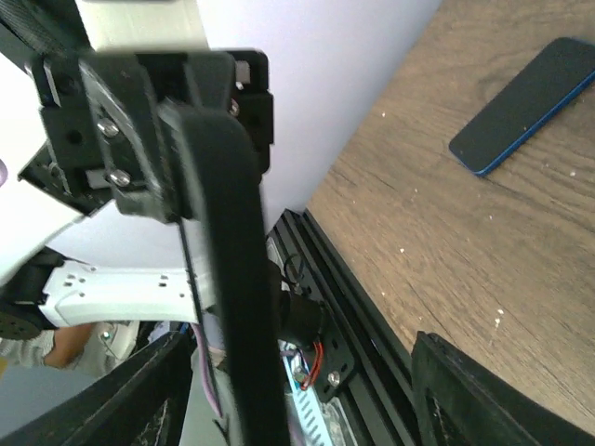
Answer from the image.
Give the two-axis move, ignoring depth, that centers the gripper on the phone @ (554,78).
A: 0.240 meters right and 0.052 meters down
B: 0.240 meters right and 0.052 meters up
C: 0.240 meters left and 0.052 meters down
D: 0.240 meters left and 0.052 meters up
Answer: B
tcp to the phone along the approach axis, how far
A: 0.193 meters
B: 0.299 meters
C: 0.462 meters
D: 0.716 meters
Answer: B
